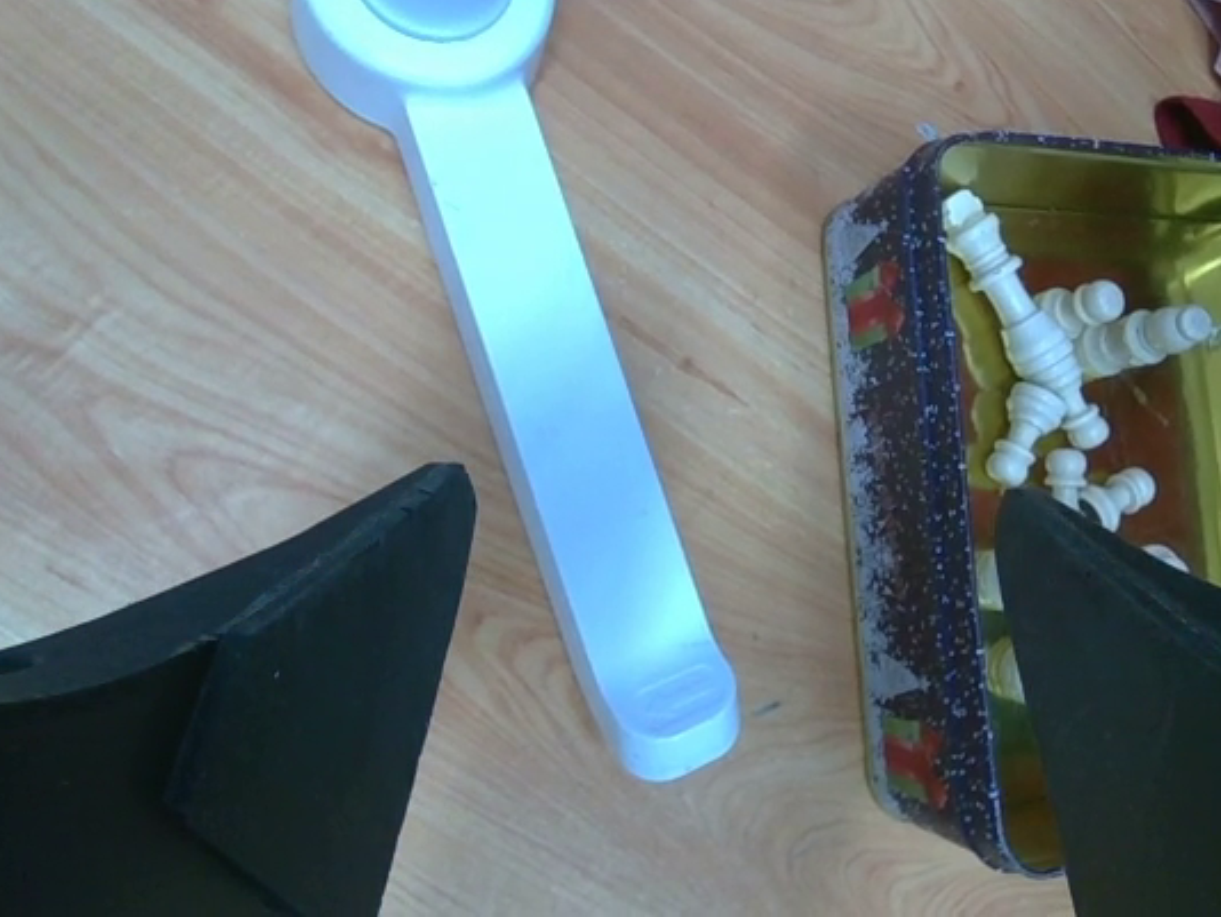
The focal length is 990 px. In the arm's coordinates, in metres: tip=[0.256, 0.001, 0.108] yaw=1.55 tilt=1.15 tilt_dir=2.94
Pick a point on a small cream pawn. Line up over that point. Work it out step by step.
Small cream pawn: pixel (1036, 408)
Going straight down, the gripper lands at: (601, 538)
Error right in the image ≈ 0.120 m
Error up in the image ≈ 0.041 m
Image right, in the arm's axes = (cos(yaw), sin(yaw)) = (cos(1.55), sin(1.55)) = (0.021, 1.000)
Image up, in the arm's axes = (-sin(yaw), cos(yaw)) = (-1.000, 0.021)
Move = error right · image right + error up · image up = 0.120 · (0.021, 1.000) + 0.041 · (-1.000, 0.021) = (-0.038, 0.121) m
Target = tip + move = (0.256, 0.001) + (-0.038, 0.121) = (0.218, 0.122) m
Length of the move = √((-0.038)² + 0.121²) = 0.127 m
Lined up already (within 0.02 m)? 0.127 ≥ 0.02, so no
